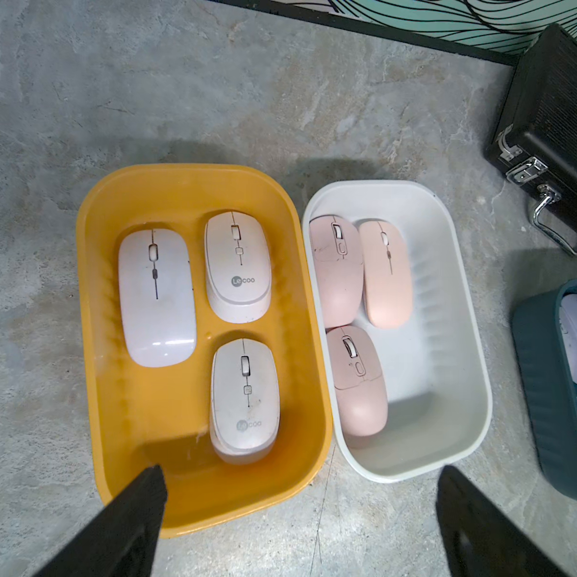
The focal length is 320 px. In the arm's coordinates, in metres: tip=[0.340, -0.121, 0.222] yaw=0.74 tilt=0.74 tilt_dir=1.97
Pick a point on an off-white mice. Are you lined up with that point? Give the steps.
Off-white mice: pixel (245, 385)
Going straight down, the gripper lands at: (234, 408)
Error right in the image: about 0.009 m
Error up in the image: about 0.017 m
Image right, in the arm's axes = (cos(yaw), sin(yaw)) = (cos(0.74), sin(0.74)) = (0.738, 0.674)
Image up, in the arm's axes = (-sin(yaw), cos(yaw)) = (-0.674, 0.738)
Move = error right * image right + error up * image up = 0.009 * (0.738, 0.674) + 0.017 * (-0.674, 0.738) = (-0.005, 0.019) m
New position = tip + move = (0.340, -0.121) + (-0.005, 0.019) = (0.335, -0.102) m
Distance to move = sqrt((-0.005)^2 + 0.019^2) = 0.01965 m
Lined up (within 0.02 m)? 0.01965 < 0.02, so yes
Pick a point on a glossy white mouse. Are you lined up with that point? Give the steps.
Glossy white mouse: pixel (156, 285)
Going straight down, the gripper lands at: (234, 408)
Error right in the image: about -0.069 m
Error up in the image: about 0.095 m
Image right, in the arm's axes = (cos(yaw), sin(yaw)) = (cos(0.74), sin(0.74)) = (0.738, 0.674)
Image up, in the arm's axes = (-sin(yaw), cos(yaw)) = (-0.674, 0.738)
Move = error right * image right + error up * image up = -0.069 * (0.738, 0.674) + 0.095 * (-0.674, 0.738) = (-0.115, 0.024) m
New position = tip + move = (0.340, -0.121) + (-0.115, 0.024) = (0.225, -0.097) m
Distance to move = sqrt((-0.115)^2 + 0.024^2) = 0.117 m
Lined up (within 0.02 m)? 0.117 >= 0.02, so no
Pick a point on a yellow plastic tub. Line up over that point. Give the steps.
Yellow plastic tub: pixel (146, 405)
Going straight down, the gripper lands at: (234, 408)
Error right in the image: about -0.071 m
Error up in the image: about 0.002 m
Image right, in the arm's axes = (cos(yaw), sin(yaw)) = (cos(0.74), sin(0.74)) = (0.738, 0.674)
Image up, in the arm's axes = (-sin(yaw), cos(yaw)) = (-0.674, 0.738)
Move = error right * image right + error up * image up = -0.071 * (0.738, 0.674) + 0.002 * (-0.674, 0.738) = (-0.054, -0.046) m
New position = tip + move = (0.340, -0.121) + (-0.054, -0.046) = (0.286, -0.167) m
Distance to move = sqrt((-0.054)^2 + (-0.046)^2) = 0.071 m
Lined up before moving (within 0.02 m)? 0.071 >= 0.02, so no
